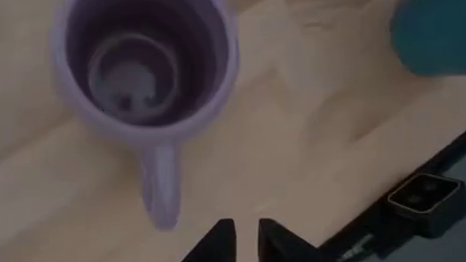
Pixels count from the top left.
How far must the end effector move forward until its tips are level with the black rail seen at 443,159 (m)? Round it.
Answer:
0.23 m
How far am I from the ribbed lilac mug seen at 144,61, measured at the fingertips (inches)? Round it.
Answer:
7 in
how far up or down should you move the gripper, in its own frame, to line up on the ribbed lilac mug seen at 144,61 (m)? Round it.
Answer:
up by 0.04 m
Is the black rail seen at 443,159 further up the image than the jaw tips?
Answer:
yes
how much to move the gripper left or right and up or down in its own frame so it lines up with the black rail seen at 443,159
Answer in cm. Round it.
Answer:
right by 20 cm; down by 5 cm
